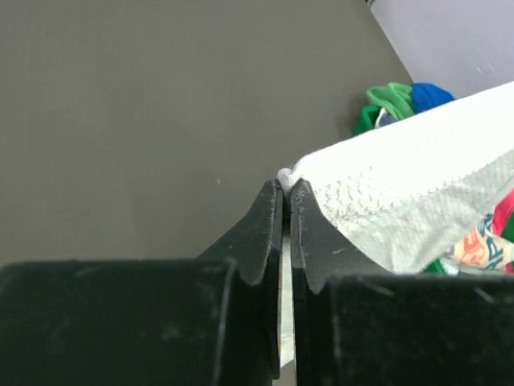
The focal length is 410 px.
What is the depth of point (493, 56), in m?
0.809
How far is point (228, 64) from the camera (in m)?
0.733
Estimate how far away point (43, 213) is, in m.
0.505
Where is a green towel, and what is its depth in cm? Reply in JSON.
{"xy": [394, 96], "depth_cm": 74.2}
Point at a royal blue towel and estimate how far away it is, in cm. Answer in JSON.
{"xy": [429, 96], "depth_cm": 75.7}
